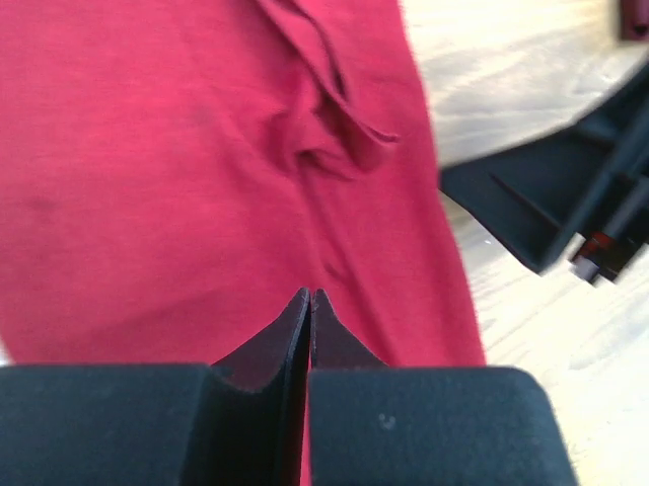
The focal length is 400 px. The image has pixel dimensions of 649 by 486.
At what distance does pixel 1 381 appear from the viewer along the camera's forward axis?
0.033 meters

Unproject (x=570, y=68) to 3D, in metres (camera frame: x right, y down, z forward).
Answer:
(0.177, -0.131, 0.285)

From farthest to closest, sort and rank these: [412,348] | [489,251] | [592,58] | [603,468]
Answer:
1. [603,468]
2. [592,58]
3. [489,251]
4. [412,348]

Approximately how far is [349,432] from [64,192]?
177mm

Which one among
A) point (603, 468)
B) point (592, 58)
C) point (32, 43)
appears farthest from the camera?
point (603, 468)

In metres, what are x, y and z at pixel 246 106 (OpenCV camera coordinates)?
(-0.038, -0.067, 0.188)

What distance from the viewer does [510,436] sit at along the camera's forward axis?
0.030 m

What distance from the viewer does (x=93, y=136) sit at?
16.6 cm

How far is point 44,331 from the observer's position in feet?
0.533

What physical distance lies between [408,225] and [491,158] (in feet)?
0.183

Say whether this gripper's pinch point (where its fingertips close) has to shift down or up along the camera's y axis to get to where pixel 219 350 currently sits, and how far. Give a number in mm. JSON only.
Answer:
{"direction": "down", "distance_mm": 31}

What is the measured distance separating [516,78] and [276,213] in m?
0.194

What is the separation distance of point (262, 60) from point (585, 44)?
9.88 inches

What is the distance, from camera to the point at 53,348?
0.164 m

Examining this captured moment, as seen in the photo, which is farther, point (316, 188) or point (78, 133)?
point (316, 188)

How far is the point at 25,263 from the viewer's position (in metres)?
0.159

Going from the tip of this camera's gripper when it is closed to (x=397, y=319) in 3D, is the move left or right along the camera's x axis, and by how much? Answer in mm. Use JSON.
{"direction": "right", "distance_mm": 45}

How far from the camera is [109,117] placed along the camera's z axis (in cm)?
16.8

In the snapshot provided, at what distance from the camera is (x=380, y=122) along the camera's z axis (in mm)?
212

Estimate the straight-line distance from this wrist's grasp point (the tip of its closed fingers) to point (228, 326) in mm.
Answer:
63

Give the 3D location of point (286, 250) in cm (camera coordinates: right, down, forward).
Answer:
(-2.0, 0.1, 19.8)

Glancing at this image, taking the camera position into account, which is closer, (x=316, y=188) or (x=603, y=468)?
(x=316, y=188)

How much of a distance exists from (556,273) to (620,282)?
8.0 cm

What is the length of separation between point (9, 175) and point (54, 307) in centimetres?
5.5

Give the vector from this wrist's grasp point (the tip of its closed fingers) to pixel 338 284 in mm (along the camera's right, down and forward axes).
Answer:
(12, 0, 62)

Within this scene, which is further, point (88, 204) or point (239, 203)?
point (239, 203)

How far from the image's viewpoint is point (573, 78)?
28.7 cm
